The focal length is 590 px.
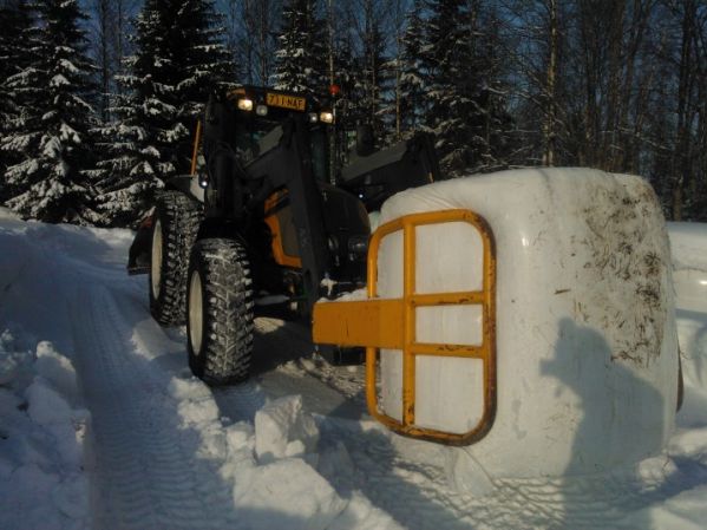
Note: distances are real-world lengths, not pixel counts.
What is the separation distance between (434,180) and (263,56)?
22.5 metres

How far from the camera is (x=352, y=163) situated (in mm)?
5594

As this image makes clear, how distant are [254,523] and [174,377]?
2080 millimetres

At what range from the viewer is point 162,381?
415cm

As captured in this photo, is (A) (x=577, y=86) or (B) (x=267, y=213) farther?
(A) (x=577, y=86)

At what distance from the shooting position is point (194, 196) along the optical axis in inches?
256

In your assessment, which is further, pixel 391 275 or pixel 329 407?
pixel 329 407

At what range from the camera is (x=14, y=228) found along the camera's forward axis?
14.5 metres

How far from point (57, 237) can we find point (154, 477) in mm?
13895

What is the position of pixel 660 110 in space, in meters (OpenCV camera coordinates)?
(5.38, -2.71, 10.34)

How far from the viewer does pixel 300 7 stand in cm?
2296

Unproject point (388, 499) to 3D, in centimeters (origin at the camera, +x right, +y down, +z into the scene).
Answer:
(15, 101, 253)

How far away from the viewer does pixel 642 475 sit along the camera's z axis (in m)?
2.55

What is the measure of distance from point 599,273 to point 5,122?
2683cm

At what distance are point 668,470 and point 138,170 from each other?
66.8 ft

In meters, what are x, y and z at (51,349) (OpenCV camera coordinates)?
(-1.93, 0.54, 3.78)

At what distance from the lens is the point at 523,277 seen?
2.32 metres

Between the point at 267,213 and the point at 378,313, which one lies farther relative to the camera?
the point at 267,213

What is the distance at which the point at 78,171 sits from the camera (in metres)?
21.9

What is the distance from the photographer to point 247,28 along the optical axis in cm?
2672

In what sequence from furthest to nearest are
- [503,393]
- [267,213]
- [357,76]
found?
1. [357,76]
2. [267,213]
3. [503,393]

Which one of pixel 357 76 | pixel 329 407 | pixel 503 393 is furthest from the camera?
pixel 357 76

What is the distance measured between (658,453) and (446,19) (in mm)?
18501
